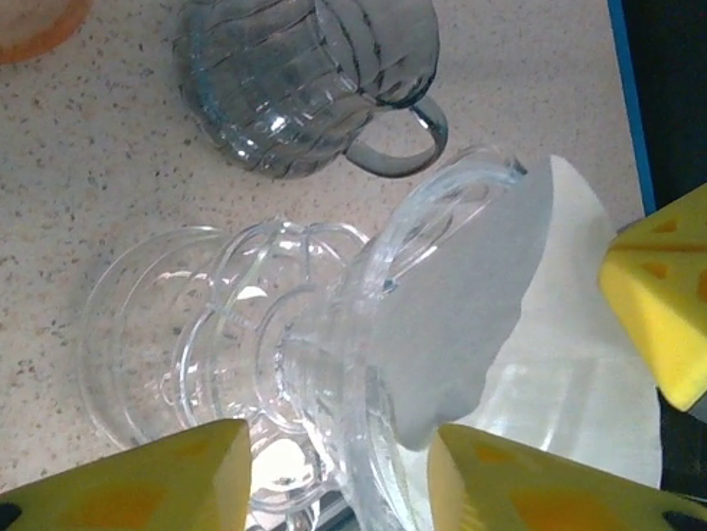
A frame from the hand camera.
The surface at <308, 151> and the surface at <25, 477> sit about 7 inches from each other.
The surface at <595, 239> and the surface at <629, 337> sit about 1 inch from each other.
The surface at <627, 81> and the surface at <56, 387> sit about 26 inches from each other.
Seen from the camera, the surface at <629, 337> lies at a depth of 6 inches.
